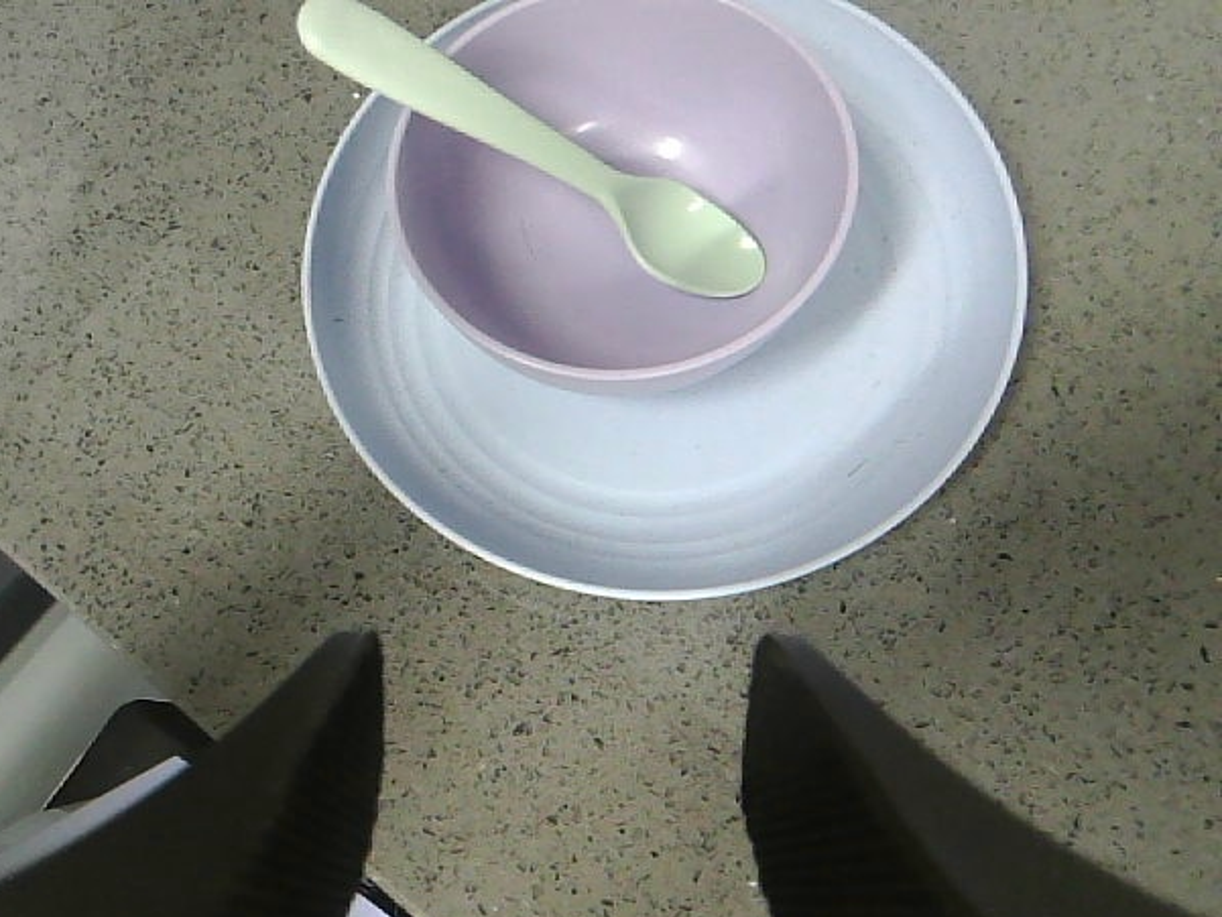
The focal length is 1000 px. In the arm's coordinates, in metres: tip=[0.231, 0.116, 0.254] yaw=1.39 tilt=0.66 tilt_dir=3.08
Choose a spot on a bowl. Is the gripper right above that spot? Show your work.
Bowl: pixel (696, 92)
Where the gripper would land: (611, 728)
Offset right in the picture ≈ 0.027 m
Offset up in the picture ≈ 0.201 m
Picture right, in the arm's axes = (cos(yaw), sin(yaw)) = (cos(1.39), sin(1.39)) = (0.180, 0.984)
Picture up, in the arm's axes = (-sin(yaw), cos(yaw)) = (-0.984, 0.180)
Move = offset right × picture right + offset up × picture up = 0.027 × (0.180, 0.984) + 0.201 × (-0.984, 0.180) = (-0.193, 0.063) m
Goal = tip + move = (0.231, 0.116) + (-0.193, 0.063) = (0.038, 0.179) m
Length of the move = √((-0.193)² + 0.063²) = 0.203 m
Lined up (within 0.02 m)? 0.203 ≥ 0.02, so no
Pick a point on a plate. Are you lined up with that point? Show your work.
Plate: pixel (745, 478)
Where the gripper would land: (611, 728)
Offset right in the picture ≈ 0.042 m
Offset up in the picture ≈ 0.076 m
Picture right, in the arm's axes = (cos(yaw), sin(yaw)) = (cos(1.39), sin(1.39)) = (0.180, 0.984)
Picture up, in the arm's axes = (-sin(yaw), cos(yaw)) = (-0.984, 0.180)
Move = offset right × picture right + offset up × picture up = 0.042 × (0.180, 0.984) + 0.076 × (-0.984, 0.180) = (-0.067, 0.055) m
Goal = tip + move = (0.231, 0.116) + (-0.067, 0.055) = (0.164, 0.171) m
Length of the move = √((-0.067)² + 0.055²) = 0.087 m
Lined up (within 0.02 m)? 0.087 ≥ 0.02, so no
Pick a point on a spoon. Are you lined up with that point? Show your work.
Spoon: pixel (686, 242)
Where the gripper would land: (611, 728)
Offset right in the picture ≈ 0.024 m
Offset up in the picture ≈ 0.151 m
Picture right, in the arm's axes = (cos(yaw), sin(yaw)) = (cos(1.39), sin(1.39)) = (0.180, 0.984)
Picture up, in the arm's axes = (-sin(yaw), cos(yaw)) = (-0.984, 0.180)
Move = offset right × picture right + offset up × picture up = 0.024 × (0.180, 0.984) + 0.151 × (-0.984, 0.180) = (-0.144, 0.051) m
Goal = tip + move = (0.231, 0.116) + (-0.144, 0.051) = (0.087, 0.167) m
Length of the move = √((-0.144)² + 0.051²) = 0.153 m
Lined up (within 0.02 m)? 0.153 ≥ 0.02, so no
